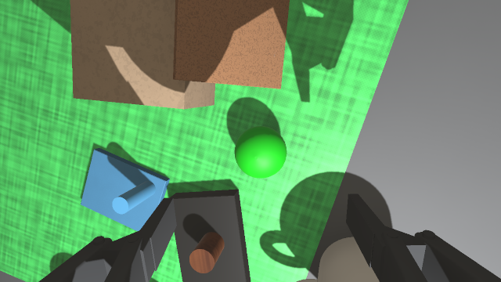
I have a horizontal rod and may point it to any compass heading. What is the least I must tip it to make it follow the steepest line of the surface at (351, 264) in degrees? 86 deg
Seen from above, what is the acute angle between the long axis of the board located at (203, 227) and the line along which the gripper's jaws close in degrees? 85 deg
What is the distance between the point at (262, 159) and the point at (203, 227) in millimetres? 96 millimeters
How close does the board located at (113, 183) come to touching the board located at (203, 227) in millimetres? 10 millimeters
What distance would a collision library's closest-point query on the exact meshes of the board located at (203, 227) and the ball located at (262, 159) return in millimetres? 26 millimeters
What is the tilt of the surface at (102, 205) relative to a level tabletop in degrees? 0 deg
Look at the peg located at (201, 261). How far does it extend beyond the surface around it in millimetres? 29 millimeters
